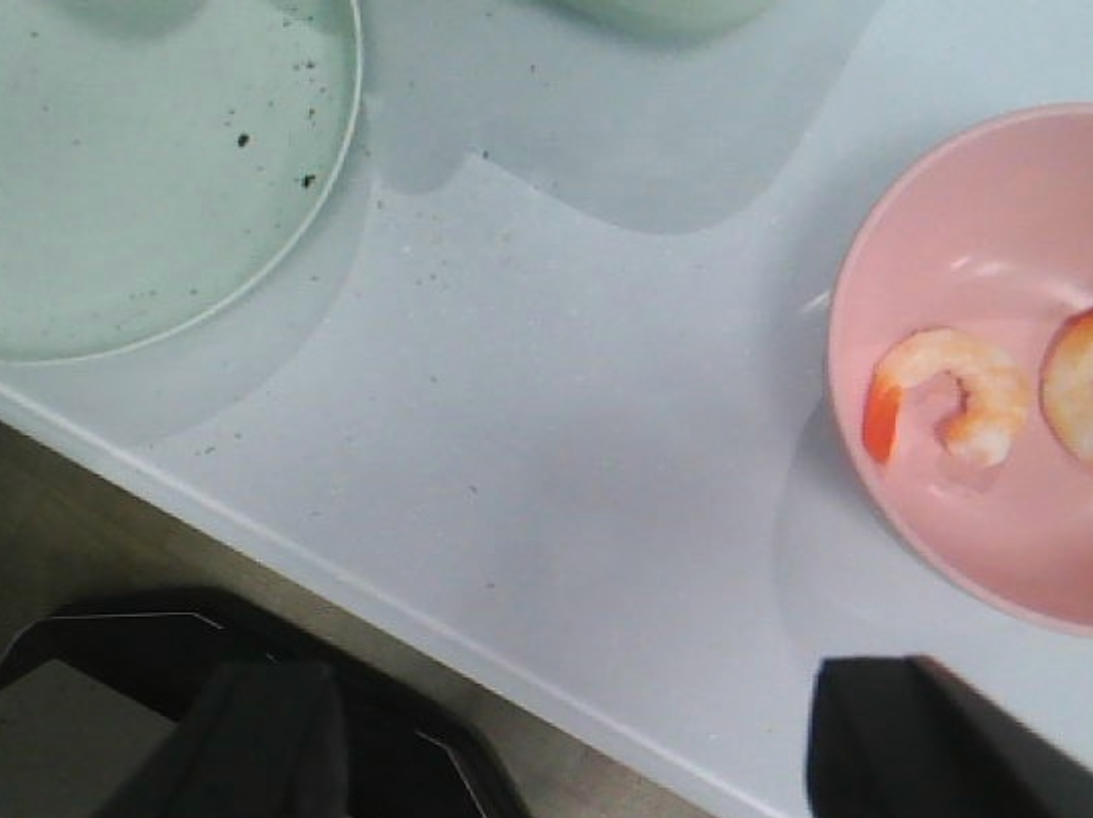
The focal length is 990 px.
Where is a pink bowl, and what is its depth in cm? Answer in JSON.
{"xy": [1051, 208], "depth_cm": 27.1}
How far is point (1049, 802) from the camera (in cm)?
7.8
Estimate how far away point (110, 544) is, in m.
1.049
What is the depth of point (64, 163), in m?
0.303
